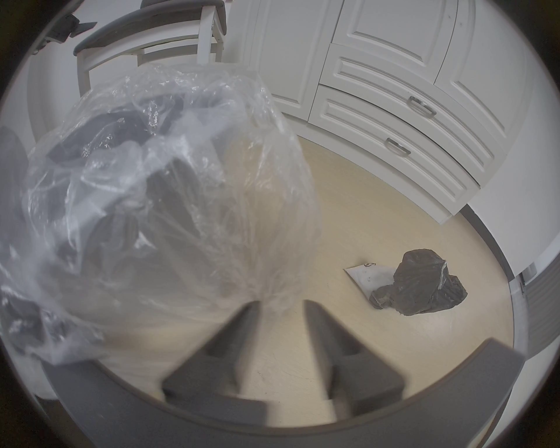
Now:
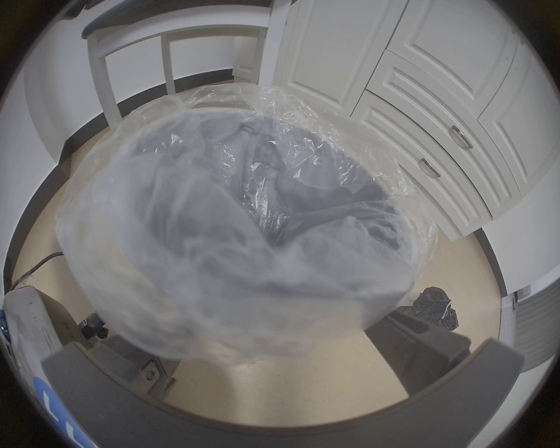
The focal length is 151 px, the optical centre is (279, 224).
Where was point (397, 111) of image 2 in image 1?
[352, 97]
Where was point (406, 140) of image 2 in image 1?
[367, 124]
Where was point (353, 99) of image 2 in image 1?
[310, 96]
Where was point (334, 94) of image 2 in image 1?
[293, 96]
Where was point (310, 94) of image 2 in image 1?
[272, 100]
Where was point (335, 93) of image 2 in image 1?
[293, 94]
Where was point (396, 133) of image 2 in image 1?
[355, 119]
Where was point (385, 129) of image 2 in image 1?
[344, 117]
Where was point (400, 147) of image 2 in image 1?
[363, 132]
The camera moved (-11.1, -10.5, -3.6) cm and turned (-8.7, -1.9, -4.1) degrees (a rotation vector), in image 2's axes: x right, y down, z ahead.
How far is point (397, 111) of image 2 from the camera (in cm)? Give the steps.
Match in image 1: (352, 97)
Lens distortion: too large to triangulate
Depth ≈ 38.9 cm
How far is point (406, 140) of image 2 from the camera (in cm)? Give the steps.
Match in image 1: (367, 124)
Lens distortion: too large to triangulate
Depth ≈ 43.6 cm
